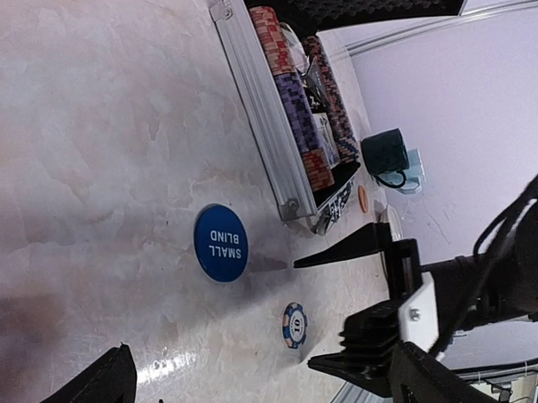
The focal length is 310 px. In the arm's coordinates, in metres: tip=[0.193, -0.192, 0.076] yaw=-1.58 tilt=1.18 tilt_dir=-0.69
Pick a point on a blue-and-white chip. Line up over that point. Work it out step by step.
Blue-and-white chip: pixel (295, 320)
Spot straight below the gripper: (136, 349)
Error right in the picture ~ 0.158 m
Error up in the picture ~ 0.014 m
Picture right, in the arm's axes = (cos(yaw), sin(yaw)) = (cos(-1.58), sin(-1.58)) = (-0.009, -1.000)
Picture up, in the arm's axes = (-sin(yaw), cos(yaw)) = (1.000, -0.009)
Move = error right * picture right + error up * picture up = 0.158 * (-0.009, -1.000) + 0.014 * (1.000, -0.009) = (0.013, -0.158) m
New position = tip + move = (0.193, -0.192) + (0.013, -0.158) = (0.206, -0.350) m
Distance to move = sqrt(0.013**2 + (-0.158)**2) = 0.159 m
Lined up before the move (within 0.02 m)? 0.159 >= 0.02, so no
